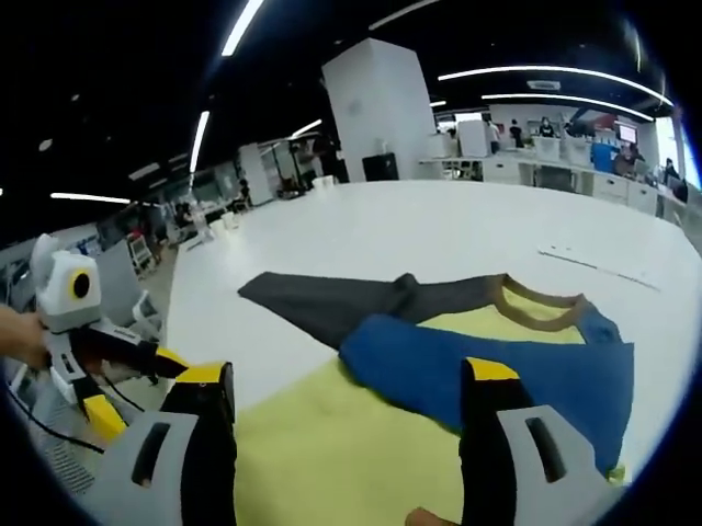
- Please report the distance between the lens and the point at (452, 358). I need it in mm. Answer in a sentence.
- The point at (452, 358) sits about 187 mm away.
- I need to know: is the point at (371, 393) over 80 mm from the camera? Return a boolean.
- true
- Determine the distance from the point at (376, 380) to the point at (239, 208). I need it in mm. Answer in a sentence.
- The distance is about 5854 mm.
